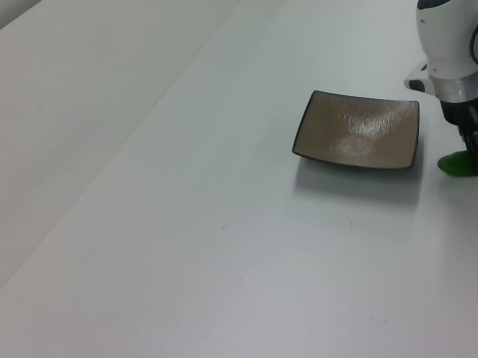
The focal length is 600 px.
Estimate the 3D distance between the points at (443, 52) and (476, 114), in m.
0.136
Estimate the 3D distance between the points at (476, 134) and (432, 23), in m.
0.223
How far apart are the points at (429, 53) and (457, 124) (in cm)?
14.3
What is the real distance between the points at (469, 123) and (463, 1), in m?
0.215
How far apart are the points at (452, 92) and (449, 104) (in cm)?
3.8
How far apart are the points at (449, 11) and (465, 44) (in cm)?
6.1
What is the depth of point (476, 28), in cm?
87.4
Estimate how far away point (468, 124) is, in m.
0.964
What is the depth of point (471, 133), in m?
0.973
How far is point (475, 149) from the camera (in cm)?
95.8
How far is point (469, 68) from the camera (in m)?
0.898
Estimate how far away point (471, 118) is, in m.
0.956
